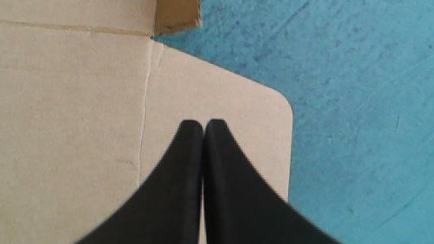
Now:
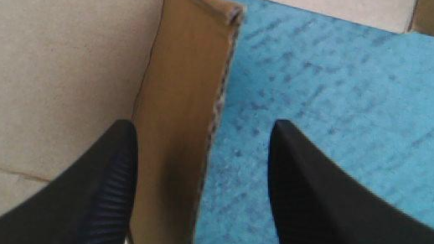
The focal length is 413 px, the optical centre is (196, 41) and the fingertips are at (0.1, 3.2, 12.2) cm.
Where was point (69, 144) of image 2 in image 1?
[120, 5]
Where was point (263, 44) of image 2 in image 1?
out of view
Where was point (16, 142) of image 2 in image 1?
[85, 9]
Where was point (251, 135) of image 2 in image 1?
out of view
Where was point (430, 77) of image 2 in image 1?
out of view
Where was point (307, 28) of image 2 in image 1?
out of view
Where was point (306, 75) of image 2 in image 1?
out of view
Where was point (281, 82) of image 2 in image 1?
out of view
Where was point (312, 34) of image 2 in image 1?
out of view
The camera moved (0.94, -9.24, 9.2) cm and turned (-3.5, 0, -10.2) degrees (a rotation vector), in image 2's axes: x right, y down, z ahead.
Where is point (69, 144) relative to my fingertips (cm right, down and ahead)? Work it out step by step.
In image 1: (120, 5)
Lens distortion: small
Corrected for the turn = (120, 5) rotated by (3.5, 0, 10.2) degrees = (129, -34)
Parallax in y = -34 - 144 = -178 px
Pixels from centre = -34 - 41 = -75 px
Depth = (focal length * move down - pixels from centre * move ahead) / parallax = (413 * (-9.24) - (-75) * 9.2) / (-178) = (-3816.12 - (-690)) / (-178) = -3126.12 / (-178) = 17.6 cm
Right of the camera = (x - centre x) * depth / focal length = (69 - 196) * 17.6 / 413 = -5.4 cm
Down from the camera = (y - centre y) * depth / focal length = (144 - 41) * 17.6 / 413 = 4.4 cm
Offset = (right, down, depth) - fingertips = (-5.4, 4.4, 17.6) - (0.1, 3.2, 12.2) = (-5.5, 1.2, 5.4) cm
Would closing now pinch that exact spot? no
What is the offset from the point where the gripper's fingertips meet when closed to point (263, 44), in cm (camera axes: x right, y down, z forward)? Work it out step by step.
In image 1: out of view, so can't triangulate
Depth by eye: about 17.8 cm
Right of the camera = (x - centre x) * depth / focal length = (263 - 196) * 17.8 / 413 = 2.9 cm
Down from the camera = (y - centre y) * depth / focal length = (44 - 41) * 17.8 / 413 = 0.1 cm
Offset = (right, down, depth) - fingertips = (2.9, 0.1, 17.8) - (0.1, 3.2, 12.2) = (2.8, -3.1, 5.6) cm
Would closing now pinch that exact spot? no
